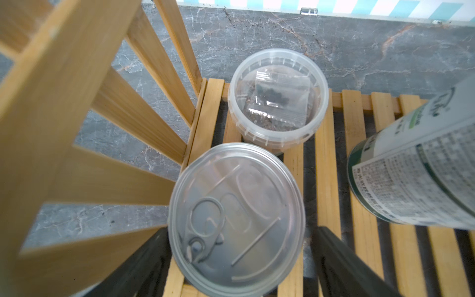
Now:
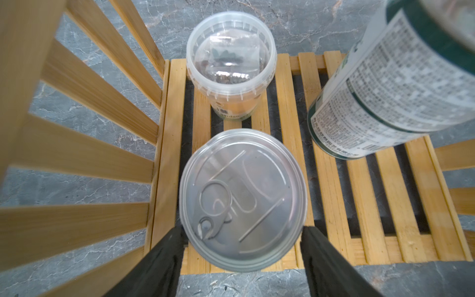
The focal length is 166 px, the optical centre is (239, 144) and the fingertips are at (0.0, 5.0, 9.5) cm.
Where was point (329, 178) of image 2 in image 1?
[368, 239]
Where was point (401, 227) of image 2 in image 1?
out of view
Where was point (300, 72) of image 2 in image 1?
[342, 111]
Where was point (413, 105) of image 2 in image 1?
out of view
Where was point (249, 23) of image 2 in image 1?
[299, 62]
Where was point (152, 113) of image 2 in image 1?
[182, 128]
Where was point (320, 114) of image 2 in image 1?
[368, 168]
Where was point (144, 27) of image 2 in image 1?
[191, 47]
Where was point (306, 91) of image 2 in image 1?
[348, 133]
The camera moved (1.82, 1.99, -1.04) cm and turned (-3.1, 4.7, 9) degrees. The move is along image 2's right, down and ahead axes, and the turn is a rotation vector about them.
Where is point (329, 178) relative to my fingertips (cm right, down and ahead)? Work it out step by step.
In image 1: (368, 239)
Lens distortion: small, but non-square pixels can throw off triangulation
Estimated depth ~ 16.2 cm
Right of the camera ~ 8.8 cm
Down from the camera ~ 3.1 cm
From the fingertips = (right, down, depth) - fingertips = (8.8, 3.1, 16.2) - (0.0, 5.0, 9.5) = (8.8, -1.9, 6.7) cm
Would closing now pinch that exact spot? no
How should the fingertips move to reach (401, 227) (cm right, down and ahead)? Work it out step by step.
In image 1: out of view, so can't triangulate
Estimated depth ~ 14.9 cm
Right of the camera ~ 14.5 cm
Down from the camera ~ 7.1 cm
From the fingertips = (right, down, depth) - fingertips = (14.5, 7.1, 14.9) - (0.0, 5.0, 9.5) = (14.5, 2.1, 5.4) cm
Would closing now pinch that exact spot? no
